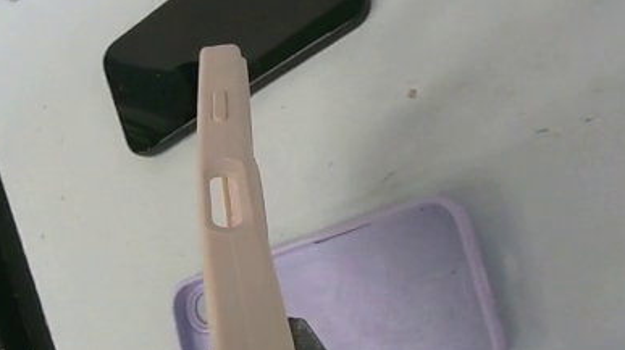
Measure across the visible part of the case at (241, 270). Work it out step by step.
True span: about 1.2 cm
Edges: (203, 274), (273, 267)
Span in the image = sqrt((273 - 203)^2 + (274 - 267)^2) = 70 px
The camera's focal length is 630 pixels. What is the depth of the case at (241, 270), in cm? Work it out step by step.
Depth = focal length * true span / span in the image = 630 * 1.2 / 70 = 10.8 cm
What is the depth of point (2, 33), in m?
0.418
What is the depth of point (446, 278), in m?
0.260
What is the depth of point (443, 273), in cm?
26.1
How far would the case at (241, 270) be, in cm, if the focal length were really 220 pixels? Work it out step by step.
Depth = focal length * true span / span in the image = 220 * 1.2 / 70 = 3.8 cm
